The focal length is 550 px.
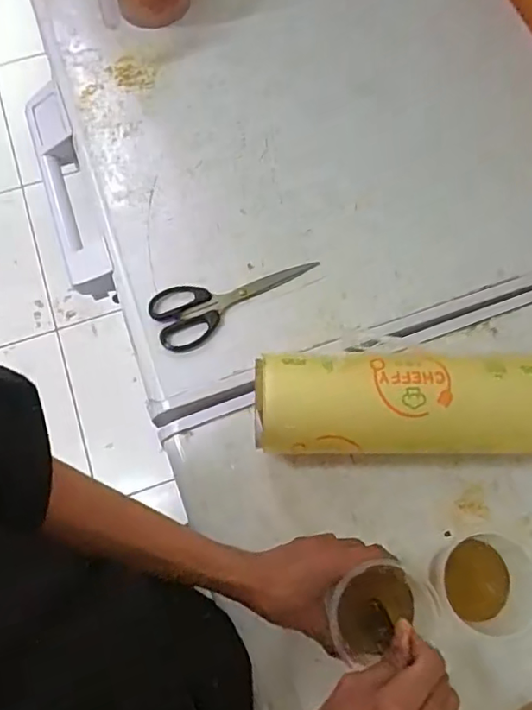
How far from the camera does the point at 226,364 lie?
613 millimetres

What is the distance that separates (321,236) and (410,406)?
0.258 m

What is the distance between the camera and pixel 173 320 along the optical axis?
62.5cm

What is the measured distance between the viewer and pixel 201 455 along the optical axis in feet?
1.915

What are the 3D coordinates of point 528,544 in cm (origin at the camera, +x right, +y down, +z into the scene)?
(26.2, 18.9, 55.2)

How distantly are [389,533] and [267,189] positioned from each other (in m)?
0.425

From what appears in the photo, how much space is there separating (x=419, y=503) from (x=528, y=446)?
4.71 inches

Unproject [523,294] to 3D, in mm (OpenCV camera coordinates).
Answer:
(296, -69, 636)

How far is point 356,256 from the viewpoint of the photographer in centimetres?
65.4

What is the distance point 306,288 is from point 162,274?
169mm

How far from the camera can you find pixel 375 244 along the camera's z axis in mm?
664

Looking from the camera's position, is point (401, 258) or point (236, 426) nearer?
point (236, 426)

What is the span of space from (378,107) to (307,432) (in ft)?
1.530

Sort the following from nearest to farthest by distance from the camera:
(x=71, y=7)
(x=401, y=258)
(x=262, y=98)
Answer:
(x=401, y=258) → (x=262, y=98) → (x=71, y=7)

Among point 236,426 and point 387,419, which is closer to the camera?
point 387,419

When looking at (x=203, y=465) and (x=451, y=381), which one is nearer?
(x=451, y=381)

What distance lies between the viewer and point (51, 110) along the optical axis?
2.484ft

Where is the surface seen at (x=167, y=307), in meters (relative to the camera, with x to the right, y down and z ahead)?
(-0.113, -0.055, 0.630)

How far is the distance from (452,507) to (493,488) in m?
0.048

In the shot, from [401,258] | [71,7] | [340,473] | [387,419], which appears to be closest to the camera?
[387,419]

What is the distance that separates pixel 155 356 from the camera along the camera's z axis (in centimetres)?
62.1

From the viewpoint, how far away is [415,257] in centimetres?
65.8

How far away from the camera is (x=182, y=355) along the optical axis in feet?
2.035
